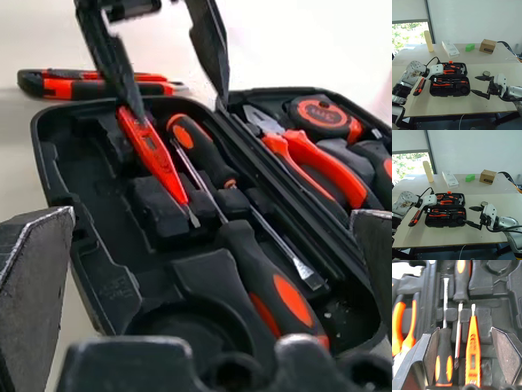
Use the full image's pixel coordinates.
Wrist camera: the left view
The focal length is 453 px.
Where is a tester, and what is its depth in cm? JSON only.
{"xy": [148, 148], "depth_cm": 29.9}
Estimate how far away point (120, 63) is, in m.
0.29
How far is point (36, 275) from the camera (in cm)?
7.6
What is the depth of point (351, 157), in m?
0.34
